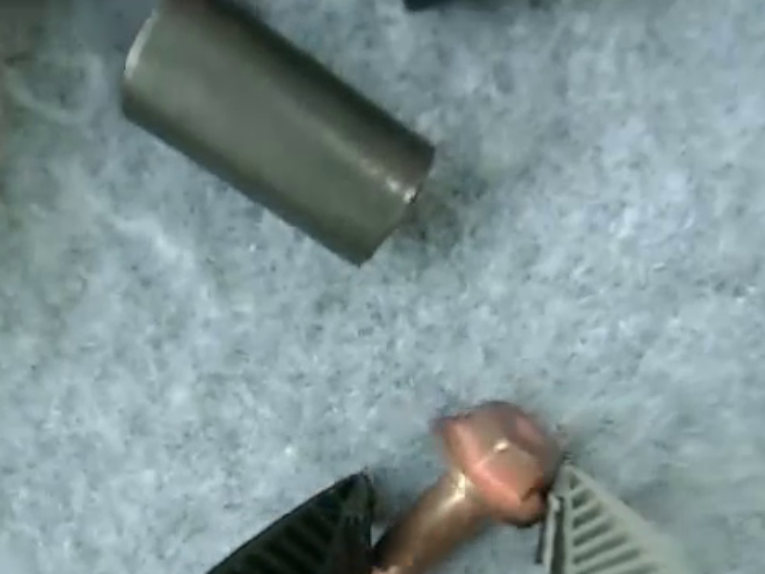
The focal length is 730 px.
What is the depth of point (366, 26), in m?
0.092
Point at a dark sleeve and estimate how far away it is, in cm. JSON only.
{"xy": [273, 124], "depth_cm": 8.3}
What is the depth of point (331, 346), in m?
0.110
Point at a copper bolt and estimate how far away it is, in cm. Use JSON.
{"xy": [455, 498], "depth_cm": 11.4}
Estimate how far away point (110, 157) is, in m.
0.098
